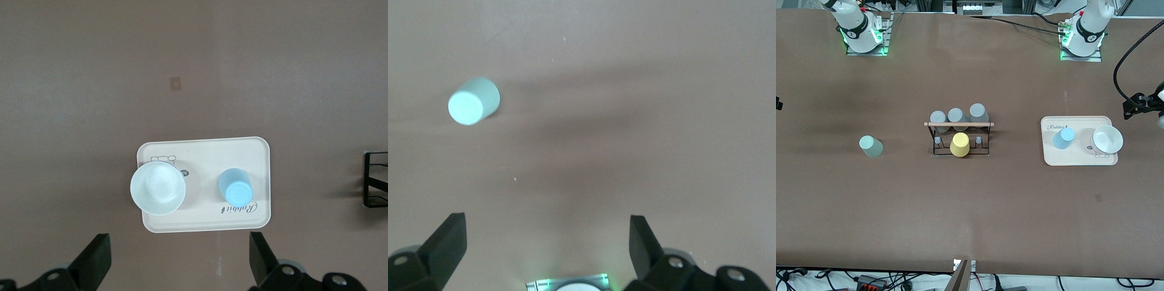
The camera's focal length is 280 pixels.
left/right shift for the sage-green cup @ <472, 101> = 13.9 cm to the left
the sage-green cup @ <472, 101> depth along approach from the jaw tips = 28.8 cm
